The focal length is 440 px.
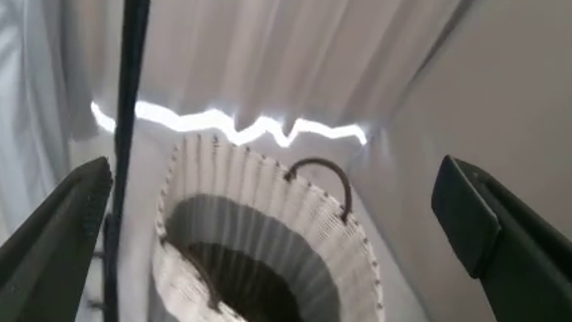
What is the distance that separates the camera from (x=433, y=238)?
1378 millimetres

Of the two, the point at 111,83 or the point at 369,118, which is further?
the point at 369,118

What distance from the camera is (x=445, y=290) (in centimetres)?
131.1

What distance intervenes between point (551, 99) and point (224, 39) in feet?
2.967

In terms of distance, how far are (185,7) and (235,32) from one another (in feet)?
0.581

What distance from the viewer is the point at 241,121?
164.0cm

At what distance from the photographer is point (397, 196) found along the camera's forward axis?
1538 mm

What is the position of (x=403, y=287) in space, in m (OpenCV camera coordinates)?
(0.378, 0.410, 1.422)

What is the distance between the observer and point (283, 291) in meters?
1.057

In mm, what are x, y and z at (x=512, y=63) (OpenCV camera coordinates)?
(589, -253, 1202)

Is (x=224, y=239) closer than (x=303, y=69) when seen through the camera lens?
Yes

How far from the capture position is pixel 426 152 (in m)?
1.445

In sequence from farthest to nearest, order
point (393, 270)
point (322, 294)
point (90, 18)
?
point (393, 270), point (90, 18), point (322, 294)

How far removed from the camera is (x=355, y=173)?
1760 millimetres

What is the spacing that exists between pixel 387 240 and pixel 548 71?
716 millimetres

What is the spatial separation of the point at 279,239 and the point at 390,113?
81.7cm

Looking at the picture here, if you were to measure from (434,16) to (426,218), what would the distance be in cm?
64.4

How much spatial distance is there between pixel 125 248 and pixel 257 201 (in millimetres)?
426

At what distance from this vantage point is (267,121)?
167.8cm

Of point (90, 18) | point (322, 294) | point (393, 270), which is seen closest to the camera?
point (322, 294)

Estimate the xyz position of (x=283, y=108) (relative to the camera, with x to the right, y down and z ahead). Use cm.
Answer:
(-1.5, -20.0, 165.3)

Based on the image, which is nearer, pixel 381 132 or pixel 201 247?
pixel 201 247

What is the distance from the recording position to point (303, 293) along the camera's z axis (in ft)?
3.271
